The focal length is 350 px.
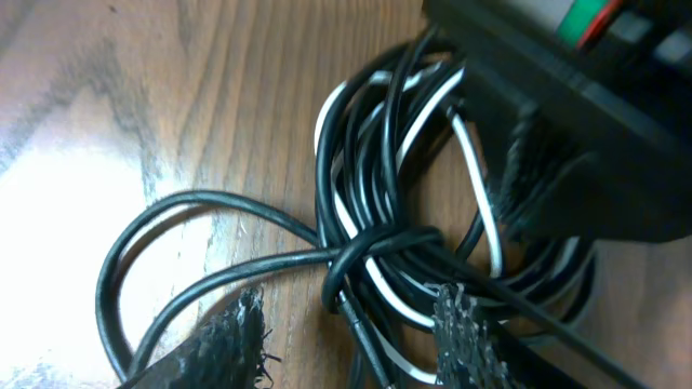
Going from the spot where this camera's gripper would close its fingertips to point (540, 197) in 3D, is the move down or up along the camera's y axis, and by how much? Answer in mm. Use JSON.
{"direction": "up", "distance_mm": 34}

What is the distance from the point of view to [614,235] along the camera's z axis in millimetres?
72

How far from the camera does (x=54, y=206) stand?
12.8 cm

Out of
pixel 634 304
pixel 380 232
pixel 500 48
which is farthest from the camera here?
pixel 634 304

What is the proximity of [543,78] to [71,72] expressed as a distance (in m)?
0.167

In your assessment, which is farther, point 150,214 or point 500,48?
point 150,214

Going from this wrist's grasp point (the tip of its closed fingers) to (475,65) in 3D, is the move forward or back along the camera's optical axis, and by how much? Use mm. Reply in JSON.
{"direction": "back", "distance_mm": 20}

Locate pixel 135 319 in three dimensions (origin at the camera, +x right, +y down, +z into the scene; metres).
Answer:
(-0.073, 0.045, 0.122)

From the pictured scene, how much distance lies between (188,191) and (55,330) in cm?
6.4

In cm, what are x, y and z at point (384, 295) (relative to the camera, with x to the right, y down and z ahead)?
(1.4, 3.5, 12.0)

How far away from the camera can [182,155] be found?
5.38 inches

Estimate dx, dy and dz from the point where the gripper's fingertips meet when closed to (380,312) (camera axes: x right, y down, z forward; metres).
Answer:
(0.013, 0.008, 0.030)

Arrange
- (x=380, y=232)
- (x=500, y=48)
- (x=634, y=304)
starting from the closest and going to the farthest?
(x=500, y=48), (x=380, y=232), (x=634, y=304)

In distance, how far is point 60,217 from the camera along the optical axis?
128mm

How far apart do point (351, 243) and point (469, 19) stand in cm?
7.3

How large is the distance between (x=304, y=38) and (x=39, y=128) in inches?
4.35

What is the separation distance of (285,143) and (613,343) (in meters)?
0.151

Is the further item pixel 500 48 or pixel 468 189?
pixel 468 189

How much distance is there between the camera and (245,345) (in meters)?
0.083

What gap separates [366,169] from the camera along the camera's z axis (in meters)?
0.127

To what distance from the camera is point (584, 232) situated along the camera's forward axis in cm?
8.2

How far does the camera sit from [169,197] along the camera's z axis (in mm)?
131

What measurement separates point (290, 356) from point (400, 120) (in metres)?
0.095

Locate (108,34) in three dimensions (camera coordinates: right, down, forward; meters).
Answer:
(-0.098, -0.066, 0.145)

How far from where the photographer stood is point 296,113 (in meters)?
0.145

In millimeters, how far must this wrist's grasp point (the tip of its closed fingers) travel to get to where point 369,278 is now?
29

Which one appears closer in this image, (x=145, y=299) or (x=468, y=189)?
(x=145, y=299)
